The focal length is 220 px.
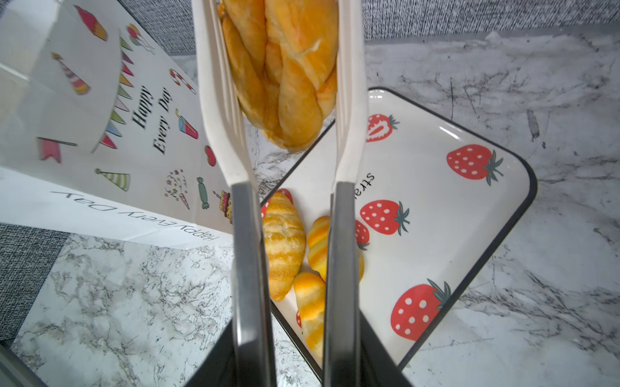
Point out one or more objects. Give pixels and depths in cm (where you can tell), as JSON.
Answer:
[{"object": "held roll", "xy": [285, 73]}, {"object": "strawberry-print tray", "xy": [446, 241], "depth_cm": 27.5}]

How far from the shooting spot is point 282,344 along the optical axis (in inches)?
11.54

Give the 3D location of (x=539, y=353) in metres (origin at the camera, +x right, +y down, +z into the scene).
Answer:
(0.246, 0.161, 0.223)

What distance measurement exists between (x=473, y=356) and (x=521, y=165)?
21.6 cm

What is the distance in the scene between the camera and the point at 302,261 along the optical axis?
11.99 inches

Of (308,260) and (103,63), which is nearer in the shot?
(103,63)

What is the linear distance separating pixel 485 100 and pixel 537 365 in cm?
30.9

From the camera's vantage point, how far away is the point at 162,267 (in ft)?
1.275

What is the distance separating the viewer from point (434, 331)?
0.252 metres

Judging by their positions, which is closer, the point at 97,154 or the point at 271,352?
the point at 271,352

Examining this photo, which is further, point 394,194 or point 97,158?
point 394,194

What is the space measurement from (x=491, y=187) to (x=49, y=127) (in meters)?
0.440

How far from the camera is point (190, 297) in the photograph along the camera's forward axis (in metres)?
0.354

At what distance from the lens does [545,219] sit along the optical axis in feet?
0.841

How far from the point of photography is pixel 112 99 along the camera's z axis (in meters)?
0.201

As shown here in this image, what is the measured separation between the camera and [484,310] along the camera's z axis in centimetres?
24.5

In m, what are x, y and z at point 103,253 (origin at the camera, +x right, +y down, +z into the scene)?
(-0.403, 0.130, 0.442)

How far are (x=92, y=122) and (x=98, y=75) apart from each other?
48 mm
